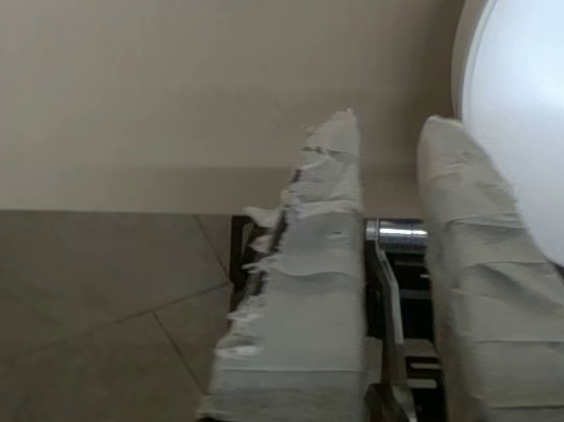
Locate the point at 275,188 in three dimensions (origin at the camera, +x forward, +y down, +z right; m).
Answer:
(0.248, -0.009, -0.002)

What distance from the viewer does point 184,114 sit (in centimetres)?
23.3

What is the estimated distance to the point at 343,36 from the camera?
0.717 ft

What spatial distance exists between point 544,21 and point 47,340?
141.8 cm

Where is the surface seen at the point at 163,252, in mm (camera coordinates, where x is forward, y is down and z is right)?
(1344, 82, -231)

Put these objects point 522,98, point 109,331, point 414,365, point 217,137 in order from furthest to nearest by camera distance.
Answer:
point 109,331 → point 414,365 → point 217,137 → point 522,98

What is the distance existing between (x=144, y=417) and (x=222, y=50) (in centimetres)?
146.3

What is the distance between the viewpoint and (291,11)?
215mm

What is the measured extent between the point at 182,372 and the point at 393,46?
1.36 metres

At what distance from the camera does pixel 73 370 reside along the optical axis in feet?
4.90

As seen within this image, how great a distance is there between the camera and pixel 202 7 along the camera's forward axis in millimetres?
214

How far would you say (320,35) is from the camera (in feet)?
0.72

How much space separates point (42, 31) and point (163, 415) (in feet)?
4.75

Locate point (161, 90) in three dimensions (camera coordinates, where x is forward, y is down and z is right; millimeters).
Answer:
(228, -41, -40)

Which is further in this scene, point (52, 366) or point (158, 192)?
point (52, 366)

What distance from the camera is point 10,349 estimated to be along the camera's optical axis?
146.7 centimetres

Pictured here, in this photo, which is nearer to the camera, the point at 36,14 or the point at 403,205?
the point at 36,14

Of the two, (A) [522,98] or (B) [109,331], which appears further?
(B) [109,331]

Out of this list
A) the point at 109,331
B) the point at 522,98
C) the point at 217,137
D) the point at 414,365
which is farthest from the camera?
the point at 109,331

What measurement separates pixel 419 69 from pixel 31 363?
4.715 feet

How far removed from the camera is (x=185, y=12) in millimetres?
215

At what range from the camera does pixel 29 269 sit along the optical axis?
4.487ft

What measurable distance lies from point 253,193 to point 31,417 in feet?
4.91
